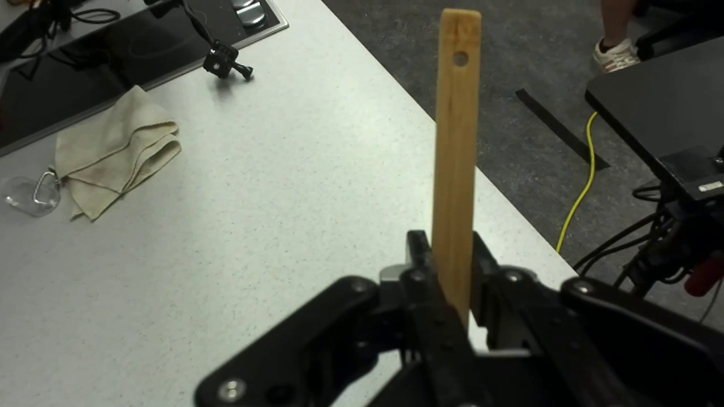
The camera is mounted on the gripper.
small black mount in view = Yes.
